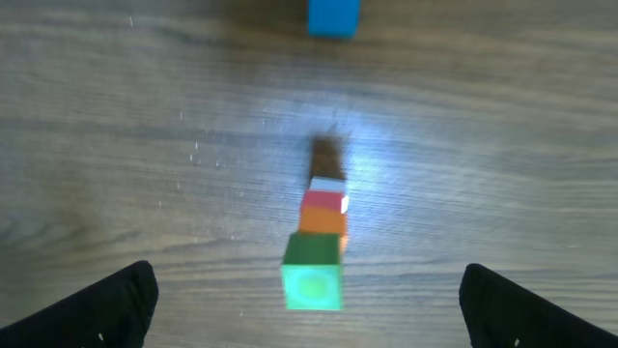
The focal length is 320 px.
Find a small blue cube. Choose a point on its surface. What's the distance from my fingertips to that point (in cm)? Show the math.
Where the fingertips would meet: at (308, 274), depth ≈ 9.9 cm
Small blue cube: at (333, 15), depth ≈ 17.2 cm
Ahead = object depth - fingertip depth = 17.2 - 9.9 = 7.3 cm
Right of the fingertips ≈ 1.4 cm
Down from the fingertips ≈ -11.8 cm
Straight-line distance = √(ahead² + right² + down²) = √(7.3² + 1.4² + (-11.8)²) = 13.9 cm
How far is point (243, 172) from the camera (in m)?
0.240
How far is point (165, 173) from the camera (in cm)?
24.6
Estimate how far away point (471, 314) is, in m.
0.091
